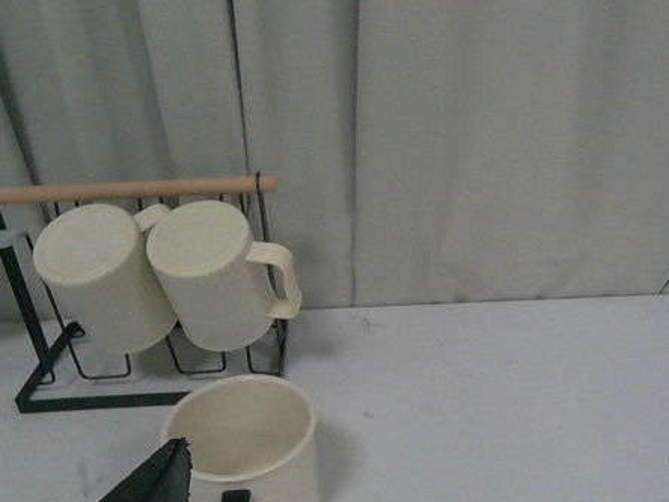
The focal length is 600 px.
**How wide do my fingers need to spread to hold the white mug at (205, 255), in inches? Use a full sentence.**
From the image, the width of the white mug at (205, 255) is estimated at 3.4 in.

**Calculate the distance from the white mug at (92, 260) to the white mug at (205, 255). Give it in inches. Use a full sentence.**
Taking depth into account, the white mug at (92, 260) and the white mug at (205, 255) are 3.1 in apart.

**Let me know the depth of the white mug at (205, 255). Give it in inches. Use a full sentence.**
The white mug at (205, 255) is at a depth of 16.5 in.

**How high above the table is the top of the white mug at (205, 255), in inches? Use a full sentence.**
The top of the white mug at (205, 255) is 6.7 in above the table.

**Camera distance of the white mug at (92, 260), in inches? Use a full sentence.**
Measured from the camera, the white mug at (92, 260) is 16.4 in away.

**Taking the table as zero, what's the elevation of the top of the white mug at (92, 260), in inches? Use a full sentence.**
The top of the white mug at (92, 260) is 6.8 in above the table.

